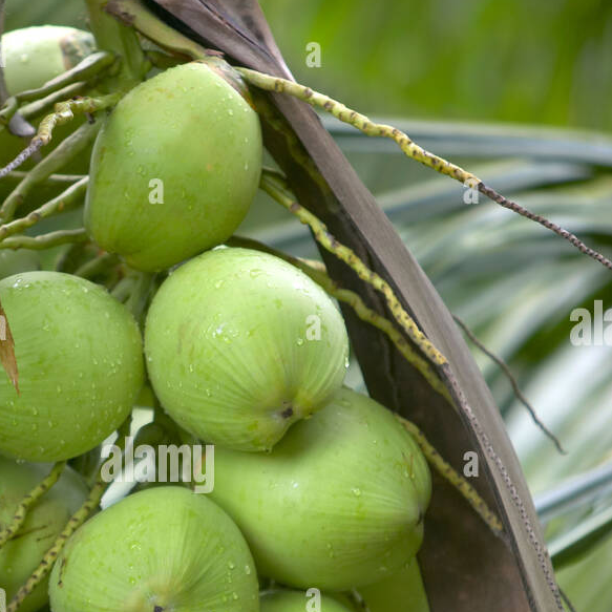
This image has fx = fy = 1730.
> Could you tell me the width of the green coconut seen at (329, 496)? [feet]
0.6 feet
